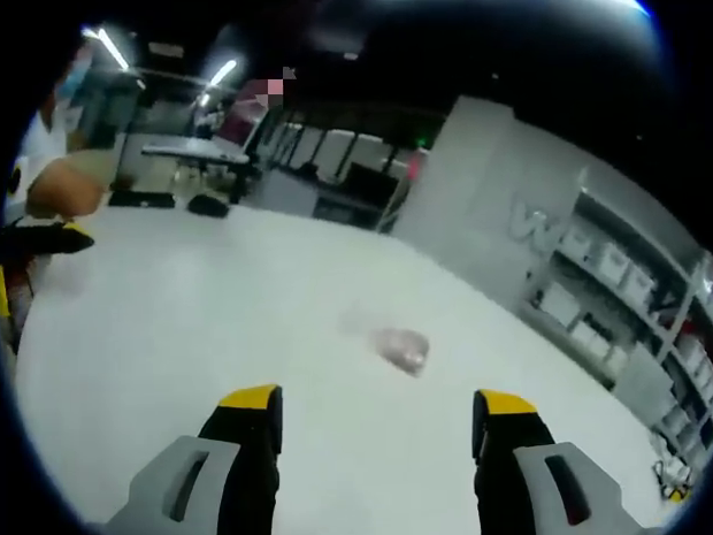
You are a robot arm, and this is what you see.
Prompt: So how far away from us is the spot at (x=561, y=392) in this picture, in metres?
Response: approx. 0.357 m

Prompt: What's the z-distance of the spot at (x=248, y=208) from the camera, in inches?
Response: approx. 23.9 in

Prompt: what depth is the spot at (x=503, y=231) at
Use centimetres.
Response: approx. 233.3 cm

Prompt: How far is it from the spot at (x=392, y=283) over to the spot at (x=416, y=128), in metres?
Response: approx. 3.405 m

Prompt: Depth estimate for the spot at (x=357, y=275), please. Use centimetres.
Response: approx. 49.5 cm

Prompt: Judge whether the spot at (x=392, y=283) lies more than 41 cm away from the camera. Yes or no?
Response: yes

